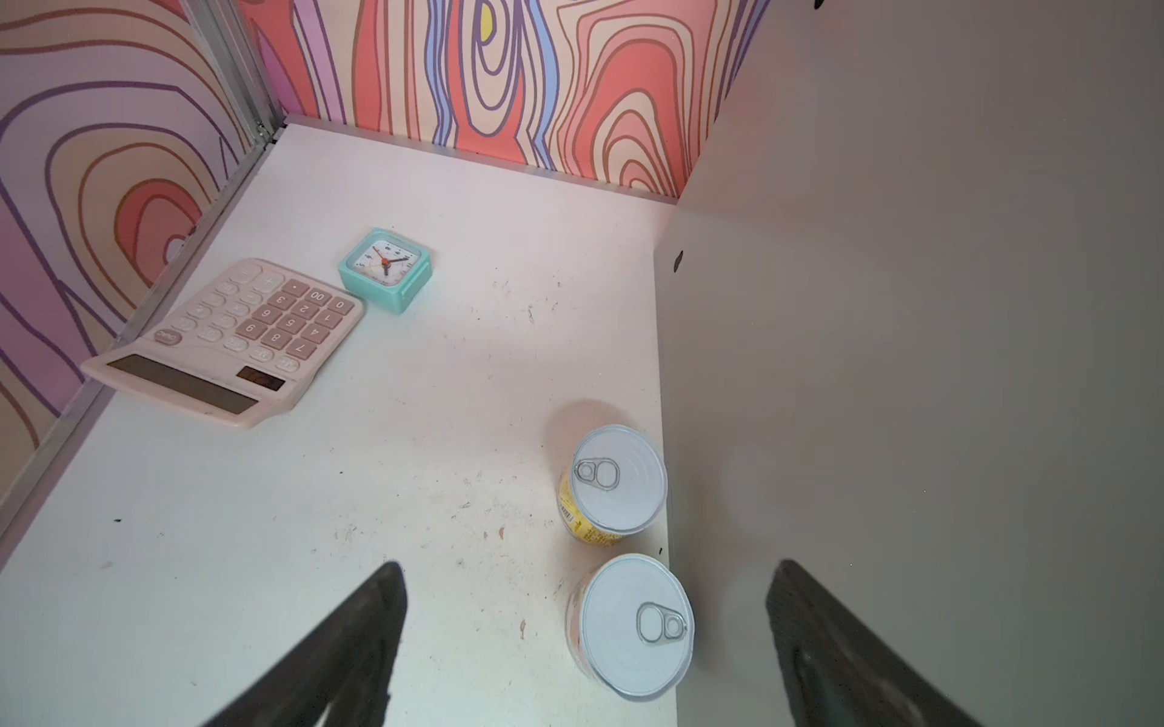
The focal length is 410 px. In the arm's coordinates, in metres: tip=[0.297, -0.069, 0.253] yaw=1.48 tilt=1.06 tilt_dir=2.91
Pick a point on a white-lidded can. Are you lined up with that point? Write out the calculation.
White-lidded can: pixel (628, 609)
Spot straight below the gripper: (505, 625)
Error right in the picture ~ 0.073 m
Error up in the picture ~ 0.006 m
Picture right, in the arm's axes = (cos(yaw), sin(yaw)) = (cos(1.48), sin(1.48)) = (0.091, 0.996)
Picture up, in the arm's axes = (-sin(yaw), cos(yaw)) = (-0.996, 0.091)
Move = error right * picture right + error up * picture up = 0.073 * (0.091, 0.996) + 0.006 * (-0.996, 0.091) = (0.001, 0.073) m
Goal = tip + move = (0.297, -0.069) + (0.001, 0.073) = (0.298, 0.004) m
Length of the move = sqrt(0.001**2 + 0.073**2) = 0.073 m
Lined up (within 0.02 m)? 0.073 >= 0.02, so no
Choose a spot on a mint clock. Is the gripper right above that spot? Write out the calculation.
Mint clock: pixel (385, 271)
Spot straight below the gripper: (505, 625)
Error right in the picture ~ -0.139 m
Error up in the picture ~ 0.268 m
Picture right, in the arm's axes = (cos(yaw), sin(yaw)) = (cos(1.48), sin(1.48)) = (0.091, 0.996)
Picture up, in the arm's axes = (-sin(yaw), cos(yaw)) = (-0.996, 0.091)
Move = error right * picture right + error up * picture up = -0.139 * (0.091, 0.996) + 0.268 * (-0.996, 0.091) = (-0.280, -0.114) m
Goal = tip + move = (0.297, -0.069) + (-0.280, -0.114) = (0.017, -0.183) m
Length of the move = sqrt((-0.280)**2 + (-0.114)**2) = 0.302 m
Lined up (within 0.02 m)? 0.302 >= 0.02, so no
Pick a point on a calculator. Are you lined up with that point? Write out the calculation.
Calculator: pixel (232, 357)
Spot straight below the gripper: (505, 625)
Error right in the picture ~ -0.228 m
Error up in the picture ~ 0.168 m
Picture right, in the arm's axes = (cos(yaw), sin(yaw)) = (cos(1.48), sin(1.48)) = (0.091, 0.996)
Picture up, in the arm's axes = (-sin(yaw), cos(yaw)) = (-0.996, 0.091)
Move = error right * picture right + error up * picture up = -0.228 * (0.091, 0.996) + 0.168 * (-0.996, 0.091) = (-0.188, -0.212) m
Goal = tip + move = (0.297, -0.069) + (-0.188, -0.212) = (0.109, -0.281) m
Length of the move = sqrt((-0.188)**2 + (-0.212)**2) = 0.283 m
Lined up (within 0.02 m)? 0.283 >= 0.02, so no
